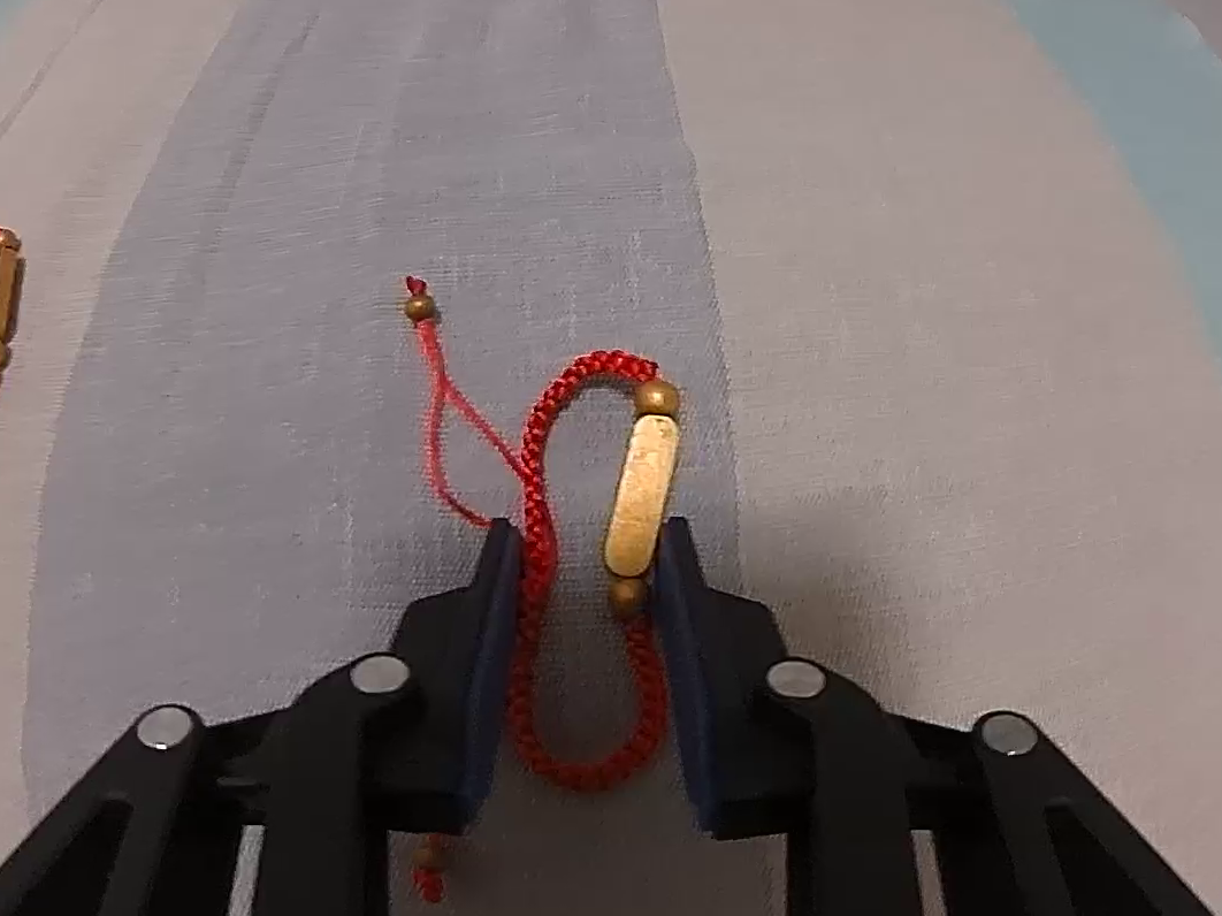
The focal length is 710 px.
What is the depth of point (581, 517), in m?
0.127
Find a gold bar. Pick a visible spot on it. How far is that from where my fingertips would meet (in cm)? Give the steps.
Where the fingertips would meet: pixel (602, 564), depth ≈ 12.9 cm
Gold bar: pixel (649, 463), depth ≈ 12.6 cm
Forward = object depth − fingertip depth = 12.6 − 12.9 = -0.3 cm
Right of the fingertips ≈ 0.8 cm
Down from the fingertips ≈ -2.0 cm
Straight-line distance = √(forward² + right² + down²) = √((-0.3)² + 0.8² + (-2.0)²) = 2.2 cm
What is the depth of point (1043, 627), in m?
0.118
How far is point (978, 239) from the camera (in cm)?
16.0
